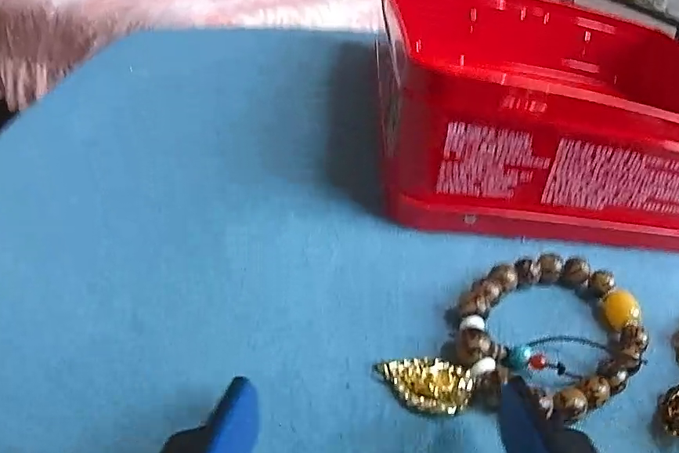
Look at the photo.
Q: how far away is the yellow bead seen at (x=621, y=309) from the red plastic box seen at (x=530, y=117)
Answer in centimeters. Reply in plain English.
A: Roughly 7.6 cm in a straight line.
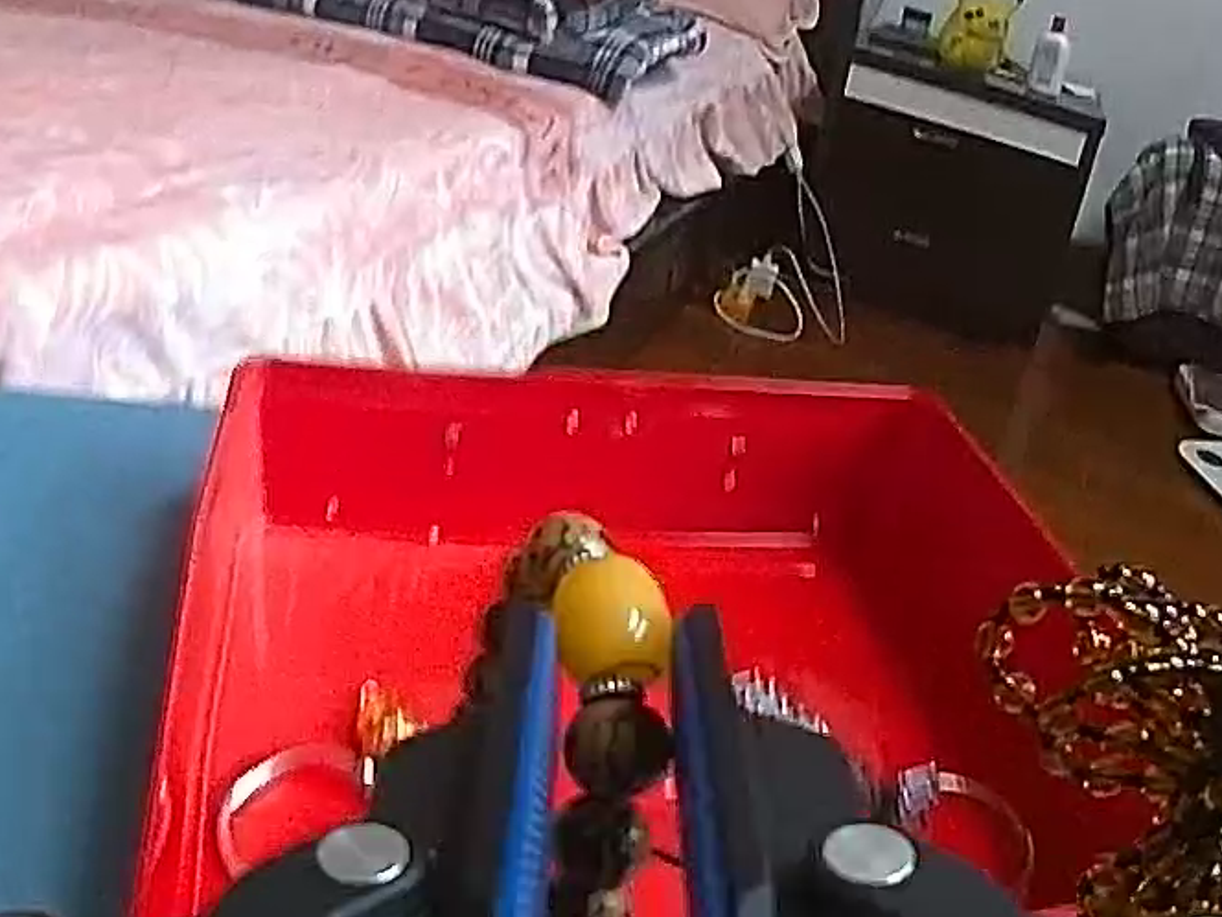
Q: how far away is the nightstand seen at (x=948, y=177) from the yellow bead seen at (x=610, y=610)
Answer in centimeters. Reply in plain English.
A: Roughly 195.0 cm in a straight line.
